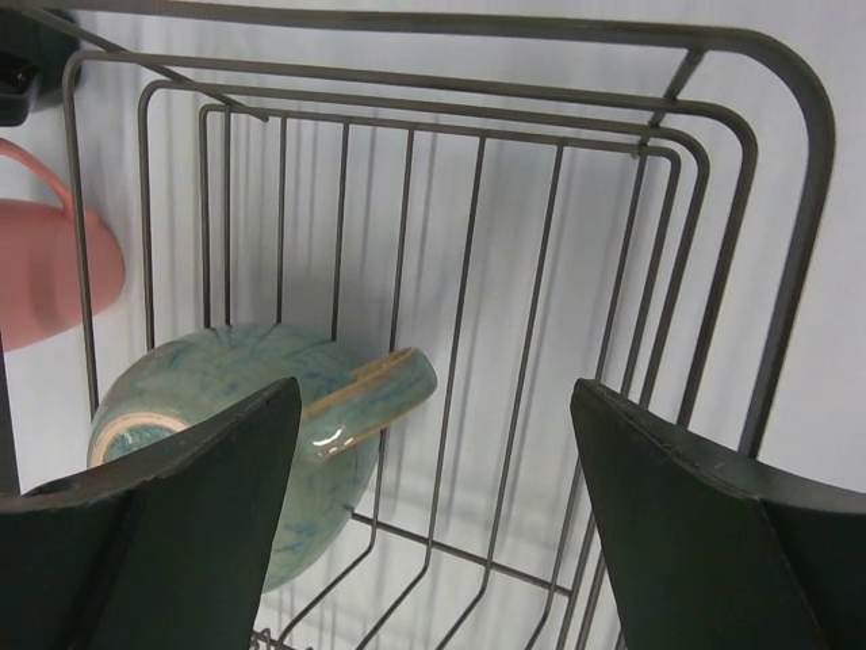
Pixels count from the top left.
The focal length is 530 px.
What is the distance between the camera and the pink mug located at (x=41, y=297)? roughly 264 millimeters
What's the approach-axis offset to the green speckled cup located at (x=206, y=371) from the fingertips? roughly 21 millimeters
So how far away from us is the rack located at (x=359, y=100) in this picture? roughly 233 millimeters
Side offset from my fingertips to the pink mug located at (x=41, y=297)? left 200 millimeters
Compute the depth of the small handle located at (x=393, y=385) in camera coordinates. roughly 184 millimeters
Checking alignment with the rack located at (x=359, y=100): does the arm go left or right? left
